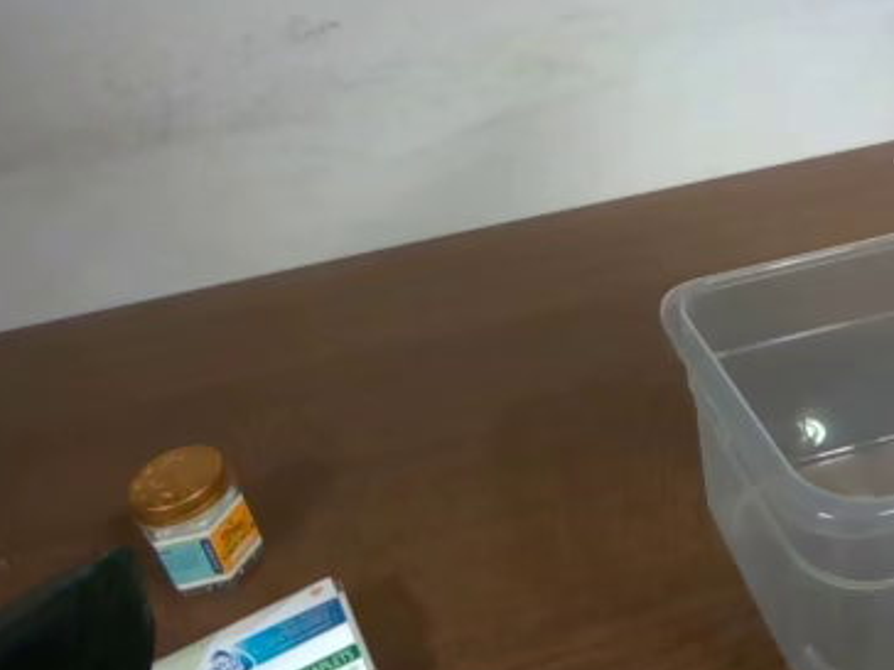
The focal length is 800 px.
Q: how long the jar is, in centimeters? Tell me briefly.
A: About 6.0 centimetres, I think.
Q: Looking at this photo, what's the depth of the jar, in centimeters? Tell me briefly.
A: Approximately 31.3 centimetres.
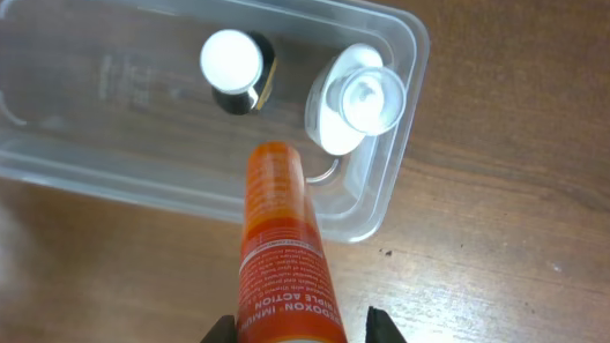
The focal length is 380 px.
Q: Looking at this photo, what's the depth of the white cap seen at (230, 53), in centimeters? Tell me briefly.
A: Approximately 18.8 centimetres.
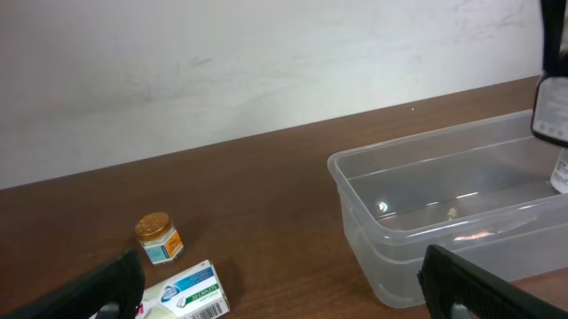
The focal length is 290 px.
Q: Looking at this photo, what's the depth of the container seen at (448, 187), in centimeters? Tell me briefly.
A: Approximately 34.5 centimetres.
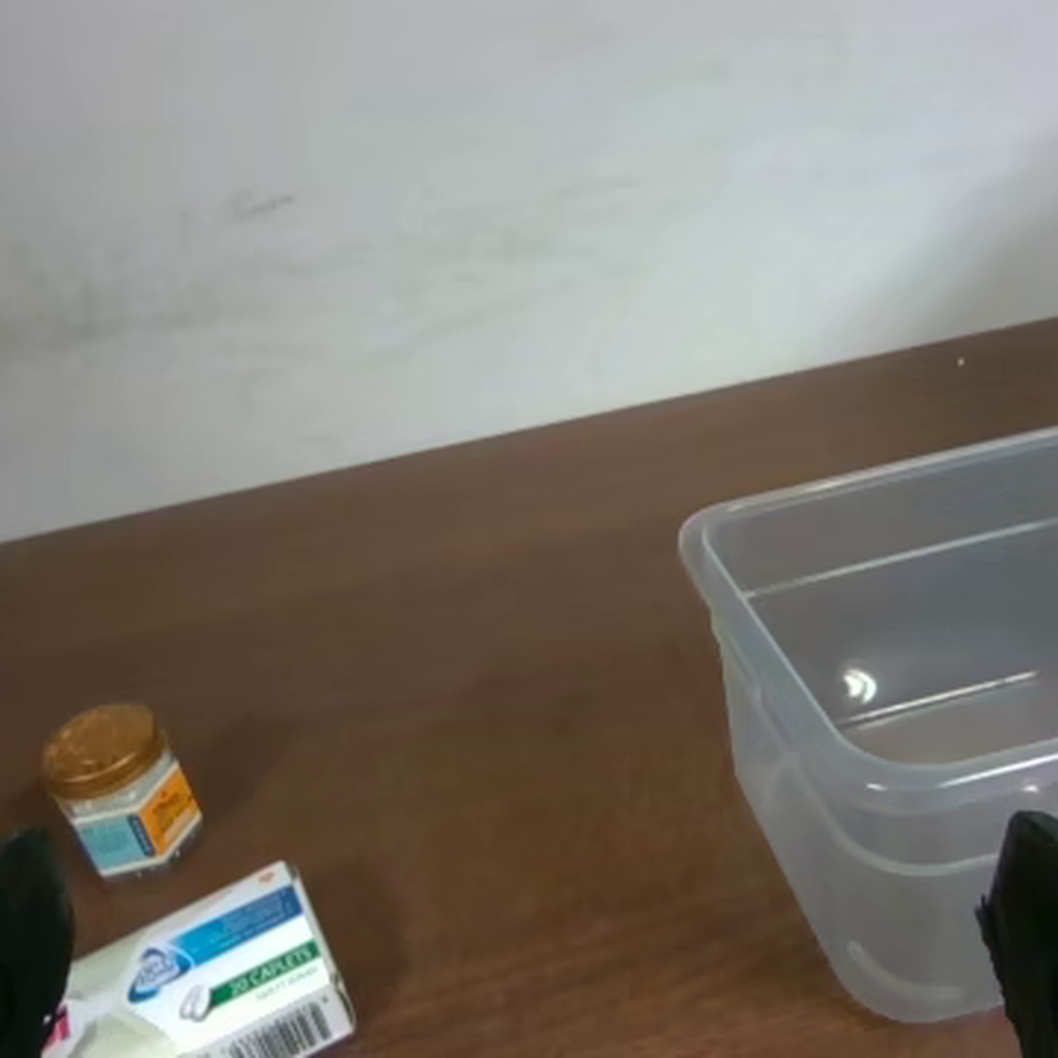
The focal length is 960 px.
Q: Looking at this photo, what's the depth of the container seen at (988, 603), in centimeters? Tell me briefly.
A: Approximately 33.5 centimetres.
